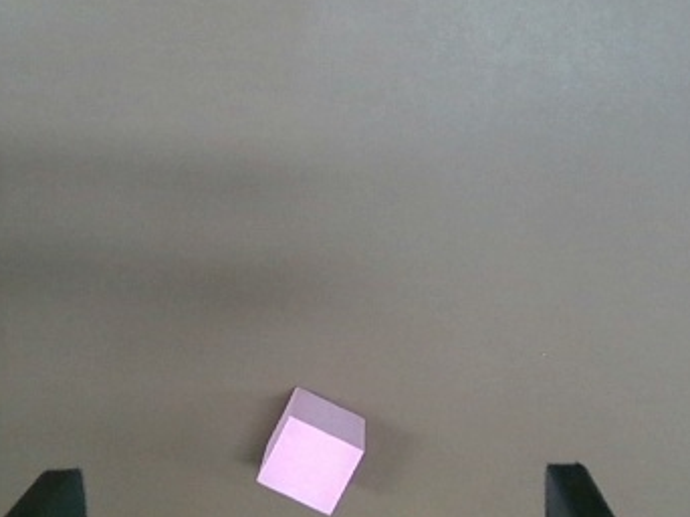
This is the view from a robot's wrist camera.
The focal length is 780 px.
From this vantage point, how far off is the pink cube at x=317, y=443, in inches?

Approximately 23 in

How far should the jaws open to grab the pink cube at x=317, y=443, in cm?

Approximately 7 cm

